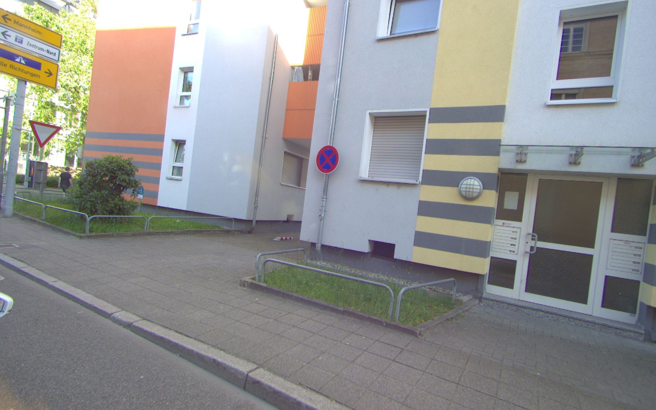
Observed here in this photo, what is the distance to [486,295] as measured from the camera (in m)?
5.91

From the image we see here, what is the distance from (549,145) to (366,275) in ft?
12.4

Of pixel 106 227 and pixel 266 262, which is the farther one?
pixel 106 227

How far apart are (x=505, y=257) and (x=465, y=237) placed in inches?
32.0

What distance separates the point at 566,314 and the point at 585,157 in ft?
7.73

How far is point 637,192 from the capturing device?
5152 mm

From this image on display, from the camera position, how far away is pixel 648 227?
4994 millimetres

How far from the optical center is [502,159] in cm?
568

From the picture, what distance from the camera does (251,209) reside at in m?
12.0

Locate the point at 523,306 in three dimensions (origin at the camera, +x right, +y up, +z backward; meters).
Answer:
(3.15, -1.45, -5.47)

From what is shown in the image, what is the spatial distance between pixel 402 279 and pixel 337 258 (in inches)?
57.8

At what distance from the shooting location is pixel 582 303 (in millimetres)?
5404

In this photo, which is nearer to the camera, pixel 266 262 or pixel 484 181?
pixel 484 181

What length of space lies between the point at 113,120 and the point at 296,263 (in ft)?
41.8

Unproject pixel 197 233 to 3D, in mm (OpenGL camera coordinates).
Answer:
(-4080, -567, -10449)

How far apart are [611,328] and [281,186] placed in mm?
10898

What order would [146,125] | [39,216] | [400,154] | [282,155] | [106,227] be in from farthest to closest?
[146,125] > [282,155] > [39,216] > [106,227] > [400,154]

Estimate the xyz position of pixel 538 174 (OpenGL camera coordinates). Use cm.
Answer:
(356, 65, -574)

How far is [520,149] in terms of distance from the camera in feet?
18.0

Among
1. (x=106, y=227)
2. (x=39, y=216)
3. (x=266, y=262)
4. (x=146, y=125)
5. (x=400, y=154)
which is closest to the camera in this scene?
(x=400, y=154)

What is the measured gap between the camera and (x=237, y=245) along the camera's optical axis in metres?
9.35

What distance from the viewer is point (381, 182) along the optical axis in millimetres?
6710

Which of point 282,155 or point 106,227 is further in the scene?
point 282,155
